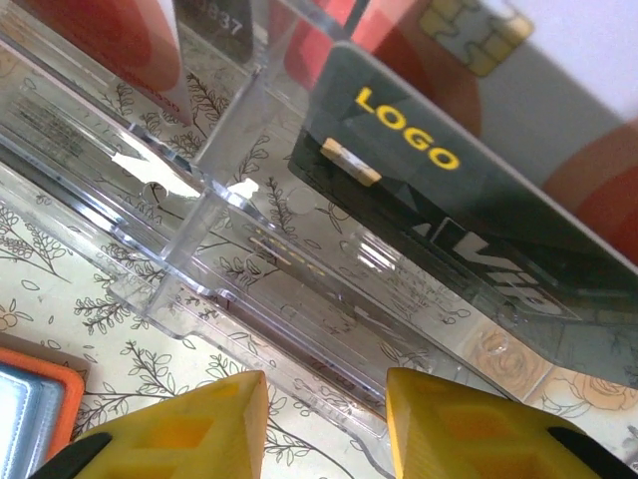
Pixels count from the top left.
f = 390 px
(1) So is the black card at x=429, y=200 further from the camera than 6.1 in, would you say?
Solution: no
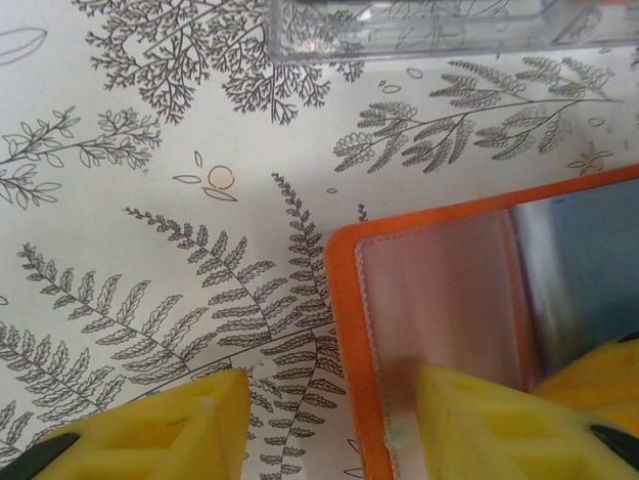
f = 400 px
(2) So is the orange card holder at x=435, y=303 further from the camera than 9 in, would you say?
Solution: no
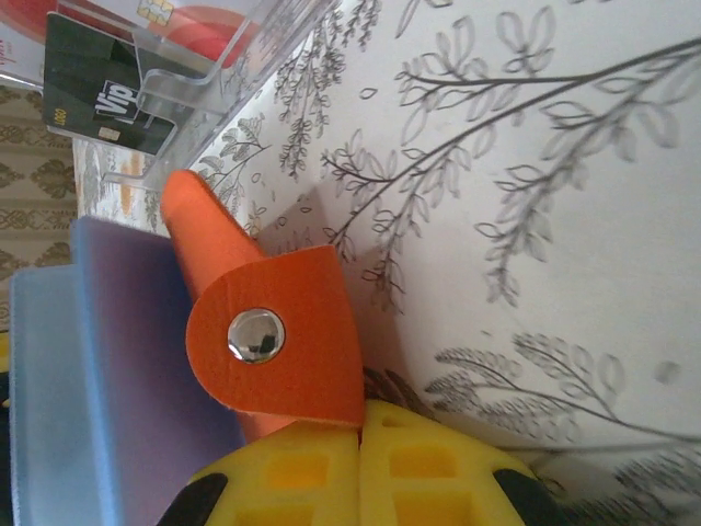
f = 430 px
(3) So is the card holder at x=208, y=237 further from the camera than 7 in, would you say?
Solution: no
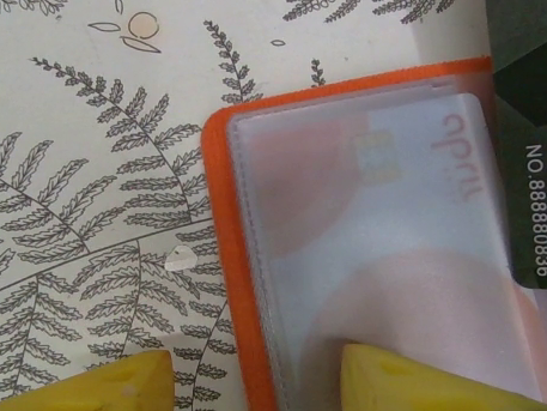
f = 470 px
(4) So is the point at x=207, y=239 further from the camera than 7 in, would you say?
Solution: no
